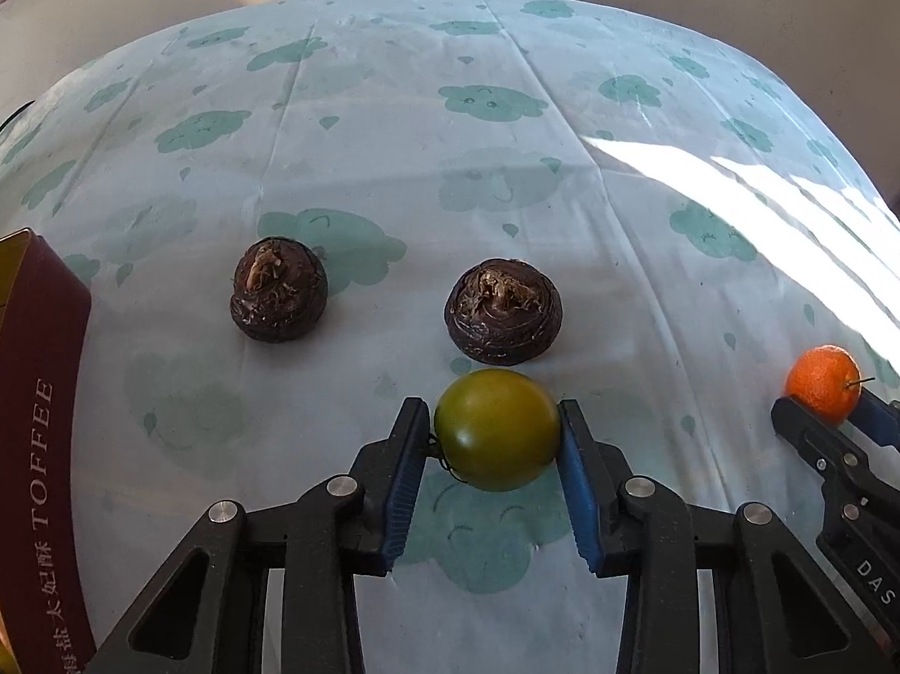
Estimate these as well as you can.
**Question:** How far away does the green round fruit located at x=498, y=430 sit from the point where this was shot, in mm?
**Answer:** Around 101 mm.

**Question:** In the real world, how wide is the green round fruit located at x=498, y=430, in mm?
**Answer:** Looks like 34 mm.

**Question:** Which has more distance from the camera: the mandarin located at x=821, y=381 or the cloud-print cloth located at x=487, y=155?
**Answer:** The cloud-print cloth.

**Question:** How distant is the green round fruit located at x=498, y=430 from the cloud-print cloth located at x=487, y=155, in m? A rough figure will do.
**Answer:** Close to 0.15 m.

